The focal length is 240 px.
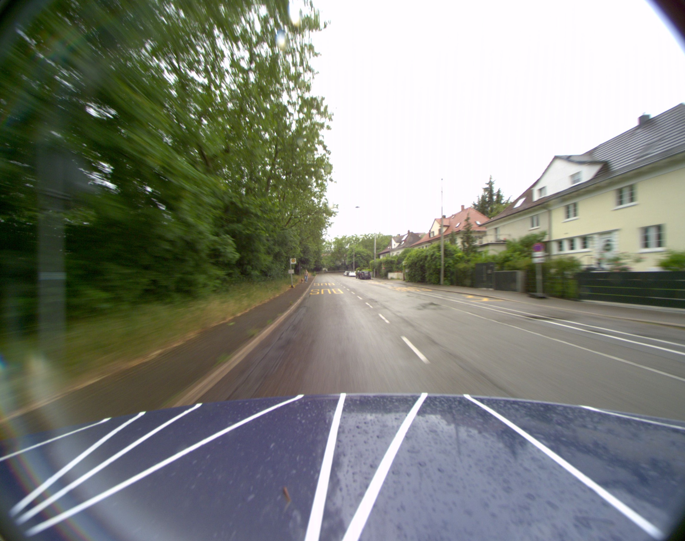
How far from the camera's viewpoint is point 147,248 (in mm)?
5647

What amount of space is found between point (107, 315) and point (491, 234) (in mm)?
30135

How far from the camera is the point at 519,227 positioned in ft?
81.7

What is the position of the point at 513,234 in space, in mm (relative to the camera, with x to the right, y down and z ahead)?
(18173, -4124, 25844)

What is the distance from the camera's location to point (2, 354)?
13.1 feet

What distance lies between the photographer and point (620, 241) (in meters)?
15.8

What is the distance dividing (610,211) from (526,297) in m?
10.9

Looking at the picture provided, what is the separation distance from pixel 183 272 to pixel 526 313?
38.4 feet

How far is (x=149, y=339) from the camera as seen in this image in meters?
4.78

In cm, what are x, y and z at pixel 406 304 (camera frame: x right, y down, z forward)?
(300, 151, 1148)

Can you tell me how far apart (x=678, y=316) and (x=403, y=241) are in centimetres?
5913

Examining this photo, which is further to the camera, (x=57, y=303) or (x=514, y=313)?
(x=514, y=313)

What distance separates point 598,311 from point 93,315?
15.1 metres

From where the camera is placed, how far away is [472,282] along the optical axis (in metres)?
17.8

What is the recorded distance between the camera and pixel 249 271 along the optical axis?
14497 millimetres

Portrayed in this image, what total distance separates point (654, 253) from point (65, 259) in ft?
84.7

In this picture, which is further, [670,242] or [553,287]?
[670,242]

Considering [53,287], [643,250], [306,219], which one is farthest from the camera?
[306,219]

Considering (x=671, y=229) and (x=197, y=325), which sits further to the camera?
(x=671, y=229)

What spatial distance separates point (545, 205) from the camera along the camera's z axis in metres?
21.3

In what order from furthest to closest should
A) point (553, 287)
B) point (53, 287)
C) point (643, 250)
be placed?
point (643, 250) → point (553, 287) → point (53, 287)

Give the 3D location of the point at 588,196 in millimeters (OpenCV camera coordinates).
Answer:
(18124, -5693, 17851)

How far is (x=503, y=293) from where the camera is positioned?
1445cm
